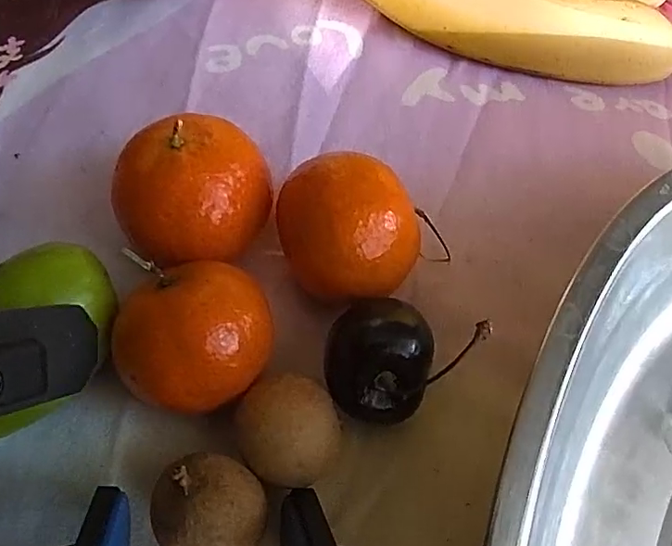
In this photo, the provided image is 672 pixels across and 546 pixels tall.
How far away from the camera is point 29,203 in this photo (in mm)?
156

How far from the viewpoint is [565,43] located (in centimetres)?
18.3

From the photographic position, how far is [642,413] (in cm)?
13.3

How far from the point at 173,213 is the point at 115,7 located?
0.136 metres

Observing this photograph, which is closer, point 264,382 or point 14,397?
point 14,397

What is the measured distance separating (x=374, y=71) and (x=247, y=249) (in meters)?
0.082

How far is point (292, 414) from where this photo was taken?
114mm

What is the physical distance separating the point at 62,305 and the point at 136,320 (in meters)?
0.018

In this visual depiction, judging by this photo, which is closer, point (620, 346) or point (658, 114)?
point (620, 346)

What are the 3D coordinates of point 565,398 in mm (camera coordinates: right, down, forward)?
(46, 23, 105)

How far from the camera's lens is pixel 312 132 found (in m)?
0.170

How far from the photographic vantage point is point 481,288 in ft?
0.486

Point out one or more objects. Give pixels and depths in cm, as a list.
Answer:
- brown longan (209, 514): 10.2 cm
- stemmed dark cherry (379, 359): 11.9 cm
- silver plate (560, 349): 10.7 cm

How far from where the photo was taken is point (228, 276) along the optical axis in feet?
0.399

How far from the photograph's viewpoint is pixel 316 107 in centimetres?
17.5

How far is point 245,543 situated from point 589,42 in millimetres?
196

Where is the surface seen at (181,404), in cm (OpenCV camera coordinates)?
(-3.2, 2.8, 11.5)

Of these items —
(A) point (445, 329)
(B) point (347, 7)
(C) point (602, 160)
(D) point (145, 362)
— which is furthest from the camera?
(B) point (347, 7)
